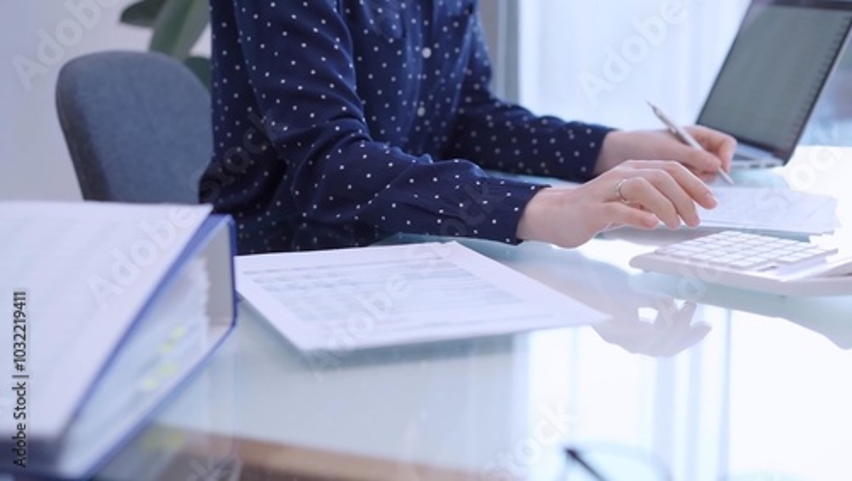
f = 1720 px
**Where along the depth axis is pixel (370, 394), counting from the camera?
A. 4.91 m
B. 2.39 m
C. 1.16 m
D. 0.57 m**
C

**Where along the depth axis is the printed document at (399, 297), counting from the camera?
A. 0.92 m
B. 1.30 m**
B

**Where along the depth axis is the gray office chair, counting from the camera?
A. 1.38 m
B. 0.90 m
C. 2.11 m**
C

**Where along the depth axis is the pen, counting from the camera?
A. 1.83 m
B. 1.00 m**
A

